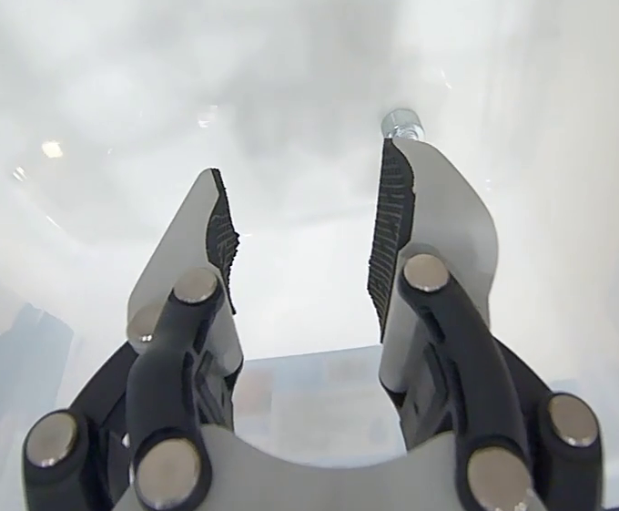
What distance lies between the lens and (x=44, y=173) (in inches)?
5.87

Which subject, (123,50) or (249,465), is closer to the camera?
(249,465)

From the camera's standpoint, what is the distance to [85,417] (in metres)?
0.077

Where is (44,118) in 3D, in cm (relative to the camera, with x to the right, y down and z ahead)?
(-8.0, -4.0, 12.9)

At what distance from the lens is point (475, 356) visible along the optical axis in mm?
74

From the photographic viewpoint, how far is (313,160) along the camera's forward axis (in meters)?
0.145

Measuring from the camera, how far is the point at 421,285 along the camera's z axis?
84mm

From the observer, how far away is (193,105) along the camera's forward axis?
0.411 ft

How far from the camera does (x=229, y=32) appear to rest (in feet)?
0.347

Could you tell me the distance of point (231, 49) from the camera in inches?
4.32

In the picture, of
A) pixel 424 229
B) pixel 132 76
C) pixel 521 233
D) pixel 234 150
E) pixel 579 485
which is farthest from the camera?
pixel 521 233

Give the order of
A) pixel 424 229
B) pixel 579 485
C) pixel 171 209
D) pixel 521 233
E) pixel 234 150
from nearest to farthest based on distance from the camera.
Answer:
pixel 579 485, pixel 424 229, pixel 234 150, pixel 171 209, pixel 521 233

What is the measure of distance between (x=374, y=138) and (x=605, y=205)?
109 millimetres

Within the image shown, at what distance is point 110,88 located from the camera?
12.0 cm

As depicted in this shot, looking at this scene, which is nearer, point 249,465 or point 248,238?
point 249,465

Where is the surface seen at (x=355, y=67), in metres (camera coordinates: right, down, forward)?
(0.011, -0.052, 0.115)

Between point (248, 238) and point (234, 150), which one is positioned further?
point (248, 238)

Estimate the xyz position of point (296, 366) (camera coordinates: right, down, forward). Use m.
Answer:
(-0.006, 0.035, 0.146)

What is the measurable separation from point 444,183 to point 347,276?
11.5cm

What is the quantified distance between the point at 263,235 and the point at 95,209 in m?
0.062

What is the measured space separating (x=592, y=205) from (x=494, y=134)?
0.223 ft

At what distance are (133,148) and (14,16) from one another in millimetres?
48
